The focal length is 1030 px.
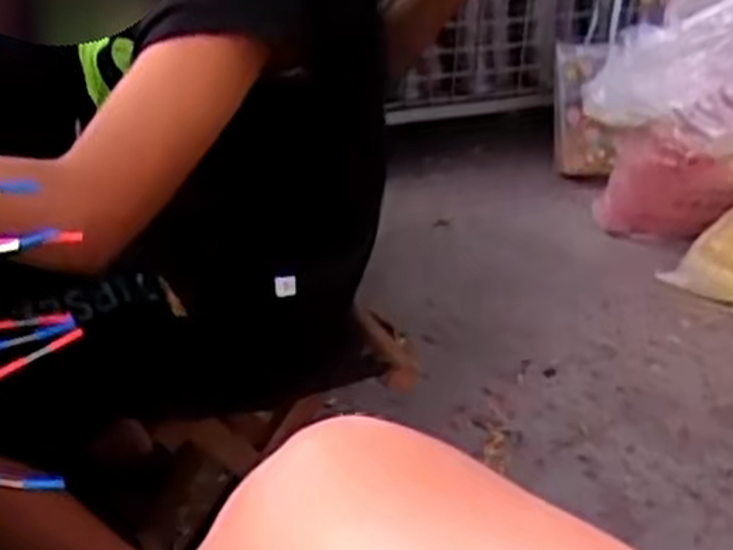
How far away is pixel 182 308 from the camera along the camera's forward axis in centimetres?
85.6

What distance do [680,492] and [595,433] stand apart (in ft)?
0.447

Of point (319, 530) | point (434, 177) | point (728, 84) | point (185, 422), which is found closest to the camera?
point (319, 530)

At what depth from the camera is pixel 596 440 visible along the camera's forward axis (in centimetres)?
131.0

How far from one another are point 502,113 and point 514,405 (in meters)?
0.710

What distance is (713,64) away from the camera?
4.845 ft

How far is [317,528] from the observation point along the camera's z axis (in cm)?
43.4

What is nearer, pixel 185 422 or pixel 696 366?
pixel 185 422

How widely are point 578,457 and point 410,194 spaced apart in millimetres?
646

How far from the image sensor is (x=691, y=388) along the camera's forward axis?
1.392 metres

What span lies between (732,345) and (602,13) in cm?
68.5

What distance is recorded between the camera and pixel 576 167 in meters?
1.833

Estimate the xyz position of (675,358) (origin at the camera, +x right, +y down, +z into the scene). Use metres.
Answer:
(0.441, 0.119, 1.442)

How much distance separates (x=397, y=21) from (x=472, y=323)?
499mm

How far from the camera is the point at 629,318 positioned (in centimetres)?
151.6

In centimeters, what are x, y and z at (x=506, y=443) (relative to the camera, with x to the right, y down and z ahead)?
(18.0, 21.6, 130.6)

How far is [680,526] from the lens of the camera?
1.191 m

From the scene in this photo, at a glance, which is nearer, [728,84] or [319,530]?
[319,530]

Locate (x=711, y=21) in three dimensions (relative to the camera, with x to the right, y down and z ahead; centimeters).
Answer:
(48.5, -35.5, 144.8)

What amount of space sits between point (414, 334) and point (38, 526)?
0.682 meters

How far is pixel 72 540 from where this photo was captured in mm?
903

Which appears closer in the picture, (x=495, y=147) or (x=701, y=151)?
(x=701, y=151)

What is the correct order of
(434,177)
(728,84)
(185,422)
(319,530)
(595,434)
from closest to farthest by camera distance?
(319,530) < (185,422) < (595,434) < (728,84) < (434,177)
